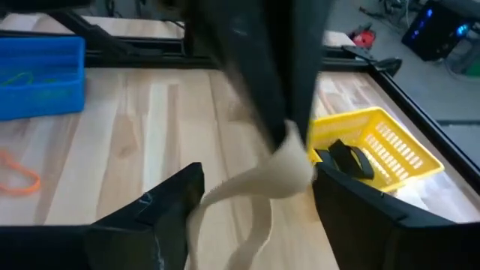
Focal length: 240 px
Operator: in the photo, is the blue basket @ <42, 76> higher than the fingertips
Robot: Yes.
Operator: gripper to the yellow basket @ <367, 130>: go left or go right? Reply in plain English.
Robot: In the photo, the yellow basket @ <367, 130> is found to the right of the gripper.
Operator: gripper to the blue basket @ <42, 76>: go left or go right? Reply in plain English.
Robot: In the photo, the blue basket @ <42, 76> is found to the left of the gripper.
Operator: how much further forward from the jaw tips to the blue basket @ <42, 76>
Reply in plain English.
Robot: The gripper's remaining advance to be level with the blue basket @ <42, 76> is 27.9 cm.
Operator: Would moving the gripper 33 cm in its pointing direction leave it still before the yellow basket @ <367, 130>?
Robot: no
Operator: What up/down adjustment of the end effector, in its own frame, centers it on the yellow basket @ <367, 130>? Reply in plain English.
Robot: The up/down offset of the yellow basket @ <367, 130> from the tool axis, in the gripper's own frame, is 6.8 cm down.
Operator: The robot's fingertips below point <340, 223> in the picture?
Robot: No.
